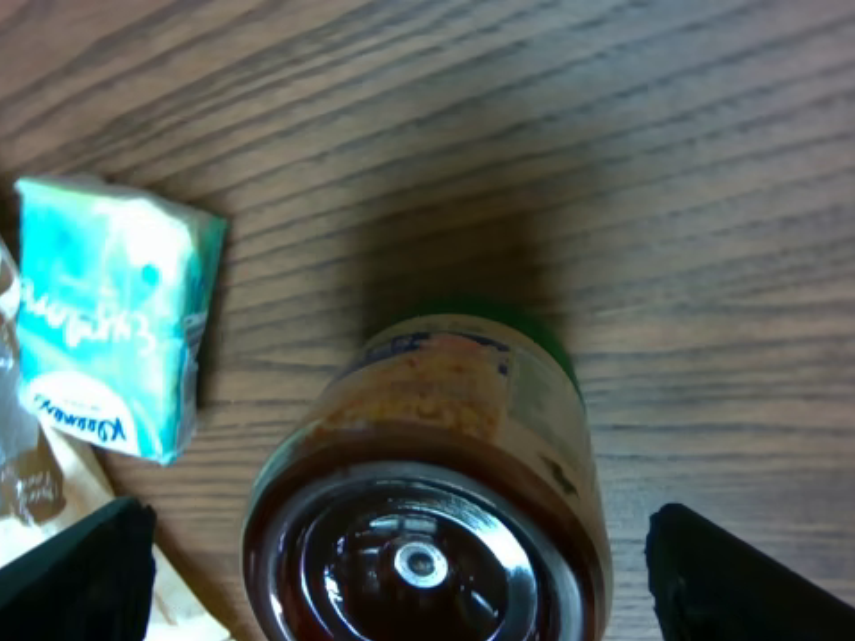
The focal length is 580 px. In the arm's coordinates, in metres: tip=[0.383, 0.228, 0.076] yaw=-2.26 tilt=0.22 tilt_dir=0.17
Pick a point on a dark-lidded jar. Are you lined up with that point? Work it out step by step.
Dark-lidded jar: at (425, 527)
Where the gripper would land: (413, 531)
Error right in the image ~ 0.002 m
Error up in the image ~ 0.002 m
Image right, in the arm's axes = (cos(yaw), sin(yaw)) = (cos(-2.26), sin(-2.26)) = (-0.636, -0.772)
Image up, in the arm's axes = (-sin(yaw), cos(yaw)) = (0.772, -0.636)
Move = error right * image right + error up * image up = 0.002 * (-0.636, -0.772) + 0.002 * (0.772, -0.636) = (0.000, -0.003) m
New position = tip + move = (0.383, 0.228) + (0.000, -0.003) = (0.383, 0.225) m
Distance to move = sqrt(0.000**2 + (-0.003)**2) = 0.003 m
Lined up (within 0.02 m)? 0.003 < 0.02, so yes
